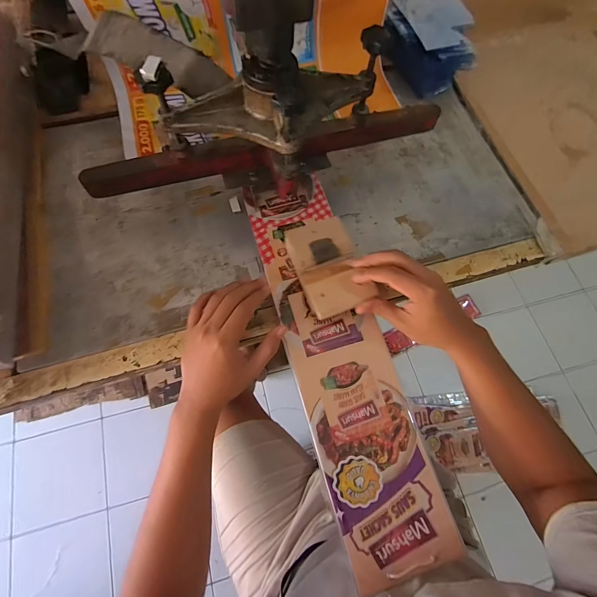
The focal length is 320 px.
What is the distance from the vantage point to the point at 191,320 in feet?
1.28

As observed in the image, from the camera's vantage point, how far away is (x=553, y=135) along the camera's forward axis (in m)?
0.59

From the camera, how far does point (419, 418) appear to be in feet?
4.06

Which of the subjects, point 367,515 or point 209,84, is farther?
point 209,84

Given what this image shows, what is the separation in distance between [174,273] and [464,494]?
1311 mm

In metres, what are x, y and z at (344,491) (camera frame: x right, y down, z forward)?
(0.052, 0.221, 0.366)

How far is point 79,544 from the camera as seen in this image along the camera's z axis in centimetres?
110.2

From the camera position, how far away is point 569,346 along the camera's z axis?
157.9cm

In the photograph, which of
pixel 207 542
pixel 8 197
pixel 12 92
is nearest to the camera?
pixel 207 542

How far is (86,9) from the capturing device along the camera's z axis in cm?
47.6

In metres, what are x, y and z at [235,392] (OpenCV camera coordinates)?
(-0.075, 0.111, 0.378)

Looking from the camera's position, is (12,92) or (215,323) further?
(12,92)

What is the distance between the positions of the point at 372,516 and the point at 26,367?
44.7cm

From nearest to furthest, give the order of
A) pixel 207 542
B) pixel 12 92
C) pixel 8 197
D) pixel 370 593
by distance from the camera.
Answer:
1. pixel 370 593
2. pixel 207 542
3. pixel 8 197
4. pixel 12 92

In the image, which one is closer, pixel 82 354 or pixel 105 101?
pixel 82 354

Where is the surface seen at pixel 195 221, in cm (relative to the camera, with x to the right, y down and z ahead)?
(-15.4, -11.4, 48.4)

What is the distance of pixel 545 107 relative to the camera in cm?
61.4

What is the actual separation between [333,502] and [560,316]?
172.4 cm

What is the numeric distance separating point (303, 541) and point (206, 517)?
0.18 m

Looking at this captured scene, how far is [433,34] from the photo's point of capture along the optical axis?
1.865 ft

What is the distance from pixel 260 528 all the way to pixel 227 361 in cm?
34.3

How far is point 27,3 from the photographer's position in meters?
0.65

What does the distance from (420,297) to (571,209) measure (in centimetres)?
36.6
